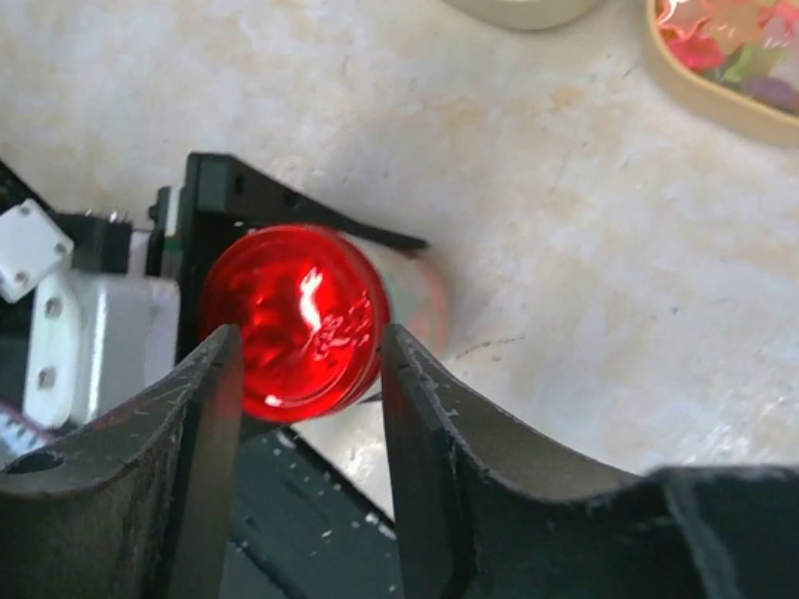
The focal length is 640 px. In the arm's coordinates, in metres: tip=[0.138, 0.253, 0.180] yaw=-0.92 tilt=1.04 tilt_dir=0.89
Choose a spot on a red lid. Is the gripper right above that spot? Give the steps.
Red lid: at (295, 287)
Where the gripper would land: (451, 334)
Offset right in the picture: about -0.025 m
Offset up in the picture: about 0.014 m
Picture right, in the arm's axes = (cos(yaw), sin(yaw)) = (cos(-0.92), sin(-0.92)) = (0.606, -0.796)
Picture up, in the arm's axes = (-sin(yaw), cos(yaw)) = (0.796, 0.606)
Move = offset right * picture right + offset up * picture up = -0.025 * (0.606, -0.796) + 0.014 * (0.796, 0.606) = (-0.004, 0.028) m
Target = tip + move = (0.138, 0.253) + (-0.004, 0.028) = (0.134, 0.281) m
Length of the move = sqrt((-0.004)^2 + 0.028^2) = 0.028 m
Lined up (within 0.02 m)? 0.028 >= 0.02, so no
